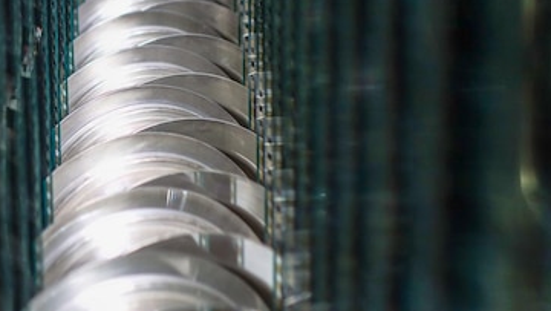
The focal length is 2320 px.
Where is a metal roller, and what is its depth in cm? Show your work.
Location: (132, 225)
Opposite edges: (42, 245), (225, 207)
Size in the image = √((225 - 42)² + (245 - 207)²) = 187 px
Real size ≈ 7.5 cm
Distance from the camera = focal length · real size / size in the image = 2320 · 7.5 / 187 = 93.0 cm
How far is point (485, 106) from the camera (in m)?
0.69
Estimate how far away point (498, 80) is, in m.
0.68
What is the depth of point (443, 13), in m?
0.70
